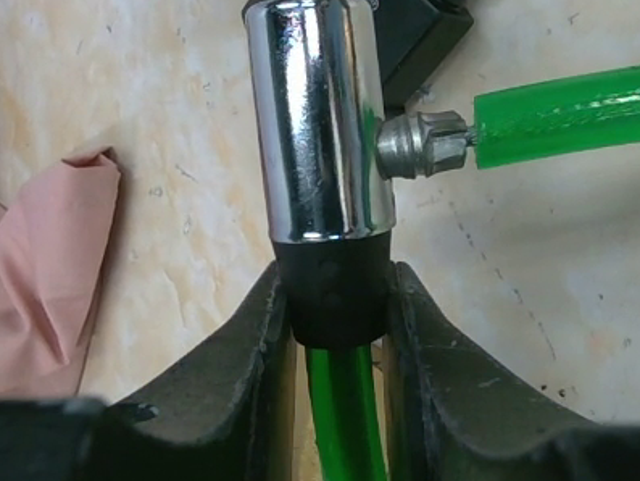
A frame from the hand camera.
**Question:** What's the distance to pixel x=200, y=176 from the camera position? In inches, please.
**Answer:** 10.7 in

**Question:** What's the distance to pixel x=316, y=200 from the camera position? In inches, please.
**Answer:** 4.4 in

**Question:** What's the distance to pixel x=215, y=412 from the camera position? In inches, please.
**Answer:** 3.0 in

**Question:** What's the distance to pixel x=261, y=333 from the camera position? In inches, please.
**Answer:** 4.1 in

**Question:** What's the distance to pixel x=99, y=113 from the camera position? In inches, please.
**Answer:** 12.8 in

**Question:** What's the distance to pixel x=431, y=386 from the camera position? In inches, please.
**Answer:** 3.4 in

